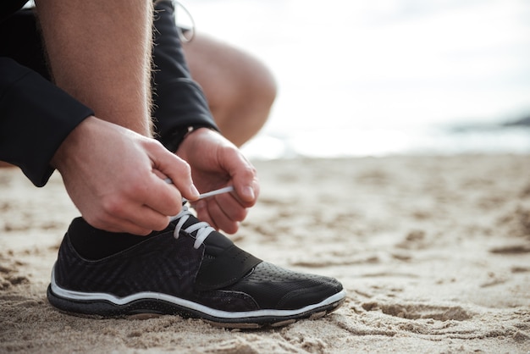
the black sneaker at pixel (187, 280) how wide
(in mm) Roughly is fine. Tell me briefly. Answer: That'd be about 102 millimetres.
From the image, estimate how long the textured shoe panel at pixel (133, 268) really is. (in mm) Roughly is fine. Tell me briefly. Answer: I make the textured shoe panel at pixel (133, 268) about 140 millimetres.
I'd like the real length of the black sneaker at pixel (187, 280), please. (in mm) Roughly is fine. Tell me briefly. Answer: Estimated 287 millimetres.
